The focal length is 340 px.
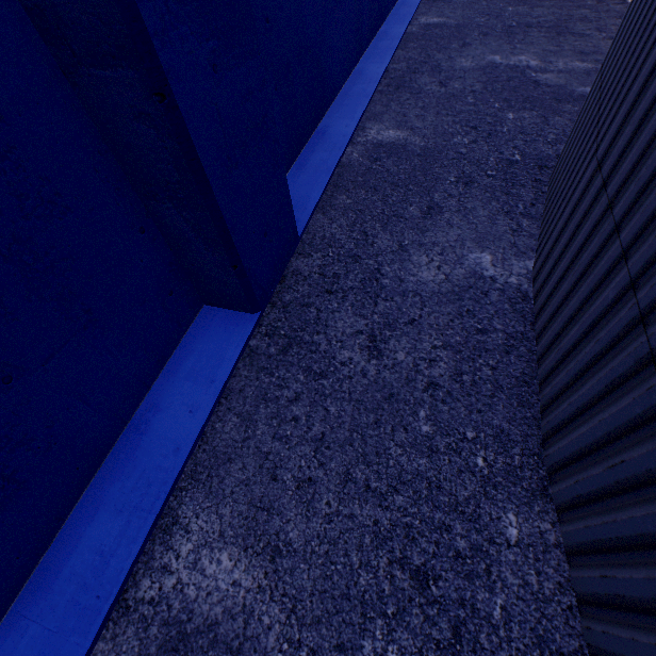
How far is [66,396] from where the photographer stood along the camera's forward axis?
1.83m

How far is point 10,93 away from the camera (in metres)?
1.36

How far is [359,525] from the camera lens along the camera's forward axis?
6.07 ft

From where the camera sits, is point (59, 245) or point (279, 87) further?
point (279, 87)

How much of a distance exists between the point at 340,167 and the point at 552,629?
13.5ft

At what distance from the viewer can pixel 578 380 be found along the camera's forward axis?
1713mm

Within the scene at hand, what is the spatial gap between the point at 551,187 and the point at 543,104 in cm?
210

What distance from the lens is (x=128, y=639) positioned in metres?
1.67

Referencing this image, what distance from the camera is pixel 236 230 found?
2.19 meters

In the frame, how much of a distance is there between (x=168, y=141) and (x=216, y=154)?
0.27 meters

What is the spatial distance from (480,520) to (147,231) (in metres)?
2.55

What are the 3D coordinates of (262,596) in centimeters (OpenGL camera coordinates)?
(-33, -135, -172)

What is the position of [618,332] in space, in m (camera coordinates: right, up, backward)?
(1.25, -0.02, -1.46)

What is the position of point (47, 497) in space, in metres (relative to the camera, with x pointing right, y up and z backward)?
(-1.49, -0.90, -1.83)

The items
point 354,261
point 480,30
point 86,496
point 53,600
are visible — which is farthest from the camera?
point 480,30

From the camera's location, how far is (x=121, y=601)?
1763mm

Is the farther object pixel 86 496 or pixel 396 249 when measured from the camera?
pixel 396 249

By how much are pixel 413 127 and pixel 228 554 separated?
4.83 metres

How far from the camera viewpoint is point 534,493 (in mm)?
1857

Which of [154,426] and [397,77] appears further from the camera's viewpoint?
[397,77]

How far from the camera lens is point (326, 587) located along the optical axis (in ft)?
5.61

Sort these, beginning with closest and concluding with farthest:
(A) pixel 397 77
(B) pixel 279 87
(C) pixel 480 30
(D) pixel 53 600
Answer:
(D) pixel 53 600 → (B) pixel 279 87 → (A) pixel 397 77 → (C) pixel 480 30

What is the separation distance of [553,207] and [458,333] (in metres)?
1.39
